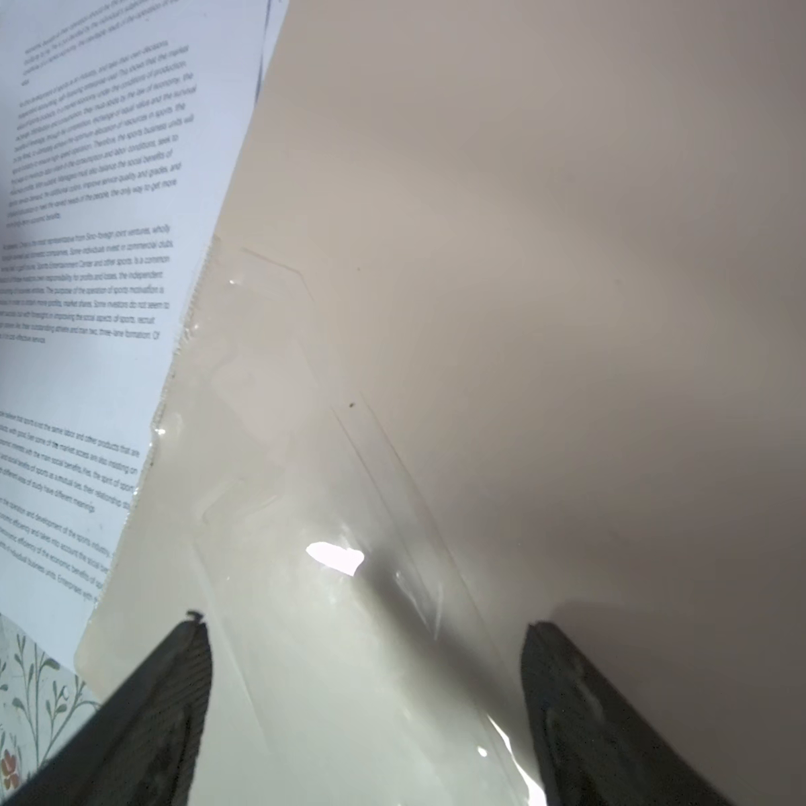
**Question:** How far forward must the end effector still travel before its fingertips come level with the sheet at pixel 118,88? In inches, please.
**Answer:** Around 6.7 inches to go.

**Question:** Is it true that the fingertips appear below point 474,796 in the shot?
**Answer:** No.

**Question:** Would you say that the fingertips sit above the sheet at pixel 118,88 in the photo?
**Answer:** No.

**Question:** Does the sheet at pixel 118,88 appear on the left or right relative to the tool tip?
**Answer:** That's left.

